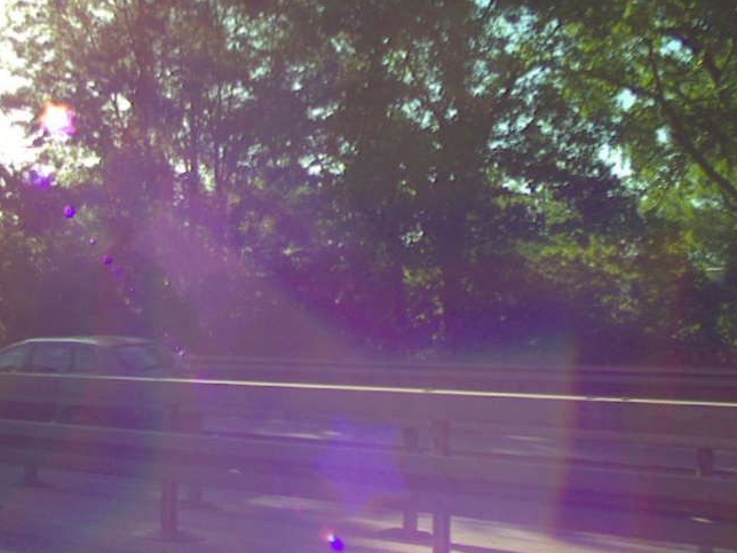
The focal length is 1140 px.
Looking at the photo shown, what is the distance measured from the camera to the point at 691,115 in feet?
95.9

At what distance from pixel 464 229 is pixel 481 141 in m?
4.31

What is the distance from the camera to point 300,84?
2653cm

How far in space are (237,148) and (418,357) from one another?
605cm

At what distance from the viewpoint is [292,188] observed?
29.7 meters

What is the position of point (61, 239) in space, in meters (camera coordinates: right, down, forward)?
(-8.63, -1.02, 31.26)

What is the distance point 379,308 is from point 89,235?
7.11 m

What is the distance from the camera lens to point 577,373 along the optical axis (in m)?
20.5

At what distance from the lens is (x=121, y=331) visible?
28774 mm

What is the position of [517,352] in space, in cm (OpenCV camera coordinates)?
(287, 148, 2388)

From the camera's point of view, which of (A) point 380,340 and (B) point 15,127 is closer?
(A) point 380,340

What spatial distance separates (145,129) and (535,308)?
12.6 m

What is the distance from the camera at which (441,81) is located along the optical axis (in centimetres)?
2257

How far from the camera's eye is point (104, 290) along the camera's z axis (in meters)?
29.8

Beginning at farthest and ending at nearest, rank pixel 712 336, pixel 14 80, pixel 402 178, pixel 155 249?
pixel 14 80
pixel 155 249
pixel 402 178
pixel 712 336

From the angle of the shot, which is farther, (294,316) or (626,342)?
(294,316)

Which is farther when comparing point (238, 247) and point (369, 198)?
point (238, 247)

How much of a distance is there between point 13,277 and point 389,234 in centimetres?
1358

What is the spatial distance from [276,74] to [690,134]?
9.95 meters

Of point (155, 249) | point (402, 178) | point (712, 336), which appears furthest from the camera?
point (155, 249)

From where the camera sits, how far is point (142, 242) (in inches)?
1070

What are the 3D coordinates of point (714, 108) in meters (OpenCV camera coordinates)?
(7.68, -3.72, 28.34)

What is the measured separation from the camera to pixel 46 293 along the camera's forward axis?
1199 inches
